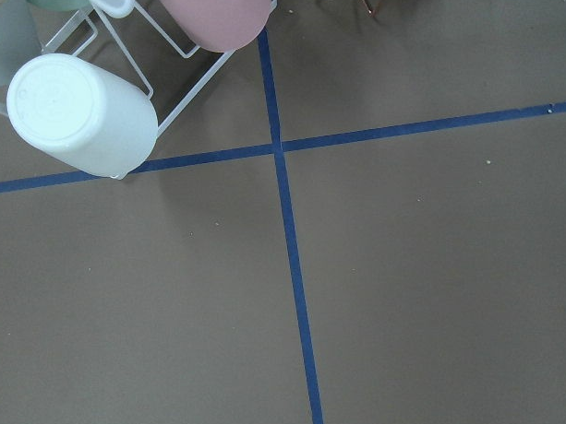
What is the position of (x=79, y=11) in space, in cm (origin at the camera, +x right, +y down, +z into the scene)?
(-19.0, -18.8, 40.0)

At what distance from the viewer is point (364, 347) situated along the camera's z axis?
0.409 meters

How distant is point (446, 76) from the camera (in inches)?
16.18

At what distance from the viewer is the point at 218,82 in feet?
1.346

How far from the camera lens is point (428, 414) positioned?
1.342 ft

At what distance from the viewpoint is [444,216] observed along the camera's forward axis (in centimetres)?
41.0

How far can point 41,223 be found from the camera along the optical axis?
1.337 ft

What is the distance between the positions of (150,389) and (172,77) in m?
0.297

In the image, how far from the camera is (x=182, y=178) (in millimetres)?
409

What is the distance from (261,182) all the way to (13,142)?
0.240 meters

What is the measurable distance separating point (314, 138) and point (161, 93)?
0.152 m

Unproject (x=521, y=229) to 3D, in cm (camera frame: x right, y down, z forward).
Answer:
(22.8, 1.6, 41.1)

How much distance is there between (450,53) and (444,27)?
0.086 ft

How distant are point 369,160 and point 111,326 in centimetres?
29.2

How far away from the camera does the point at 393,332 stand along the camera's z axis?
409 millimetres

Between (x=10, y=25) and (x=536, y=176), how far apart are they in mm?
453

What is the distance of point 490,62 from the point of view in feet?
1.349

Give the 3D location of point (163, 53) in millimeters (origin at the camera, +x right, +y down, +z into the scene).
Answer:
(-113, -151, 409)
